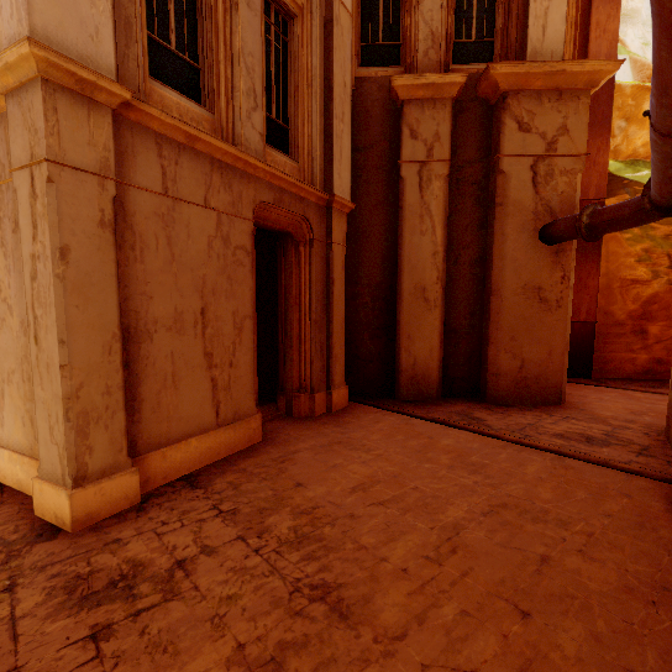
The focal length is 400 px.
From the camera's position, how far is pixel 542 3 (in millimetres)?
9117

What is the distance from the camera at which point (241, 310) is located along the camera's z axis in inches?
251

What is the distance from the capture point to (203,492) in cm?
489

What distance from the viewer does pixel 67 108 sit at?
13.0 feet

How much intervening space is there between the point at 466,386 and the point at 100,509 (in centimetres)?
844

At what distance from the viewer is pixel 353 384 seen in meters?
10.4

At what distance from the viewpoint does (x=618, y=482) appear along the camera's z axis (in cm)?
517

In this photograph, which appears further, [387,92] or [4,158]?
[387,92]

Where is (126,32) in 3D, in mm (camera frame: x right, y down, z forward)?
(-2345, -3386, 4629)

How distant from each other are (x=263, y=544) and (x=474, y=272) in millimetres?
8318

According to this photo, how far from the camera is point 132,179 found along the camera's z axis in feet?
15.5

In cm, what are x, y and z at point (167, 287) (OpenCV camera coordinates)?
(-217, -62, 516)

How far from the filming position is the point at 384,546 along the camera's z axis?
374 centimetres

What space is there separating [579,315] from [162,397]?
13091mm

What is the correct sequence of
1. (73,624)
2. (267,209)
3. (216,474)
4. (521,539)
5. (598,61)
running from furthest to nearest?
(598,61)
(267,209)
(216,474)
(521,539)
(73,624)

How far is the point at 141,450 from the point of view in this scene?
4874 millimetres

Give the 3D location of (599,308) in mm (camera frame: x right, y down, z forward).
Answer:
(8917, -909, 13324)

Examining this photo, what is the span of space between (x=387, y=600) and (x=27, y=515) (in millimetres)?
4038

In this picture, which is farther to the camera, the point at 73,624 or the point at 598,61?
the point at 598,61

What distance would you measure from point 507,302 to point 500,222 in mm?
1839

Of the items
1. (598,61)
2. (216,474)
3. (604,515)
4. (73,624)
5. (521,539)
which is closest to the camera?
(73,624)

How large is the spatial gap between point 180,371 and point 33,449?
6.20ft
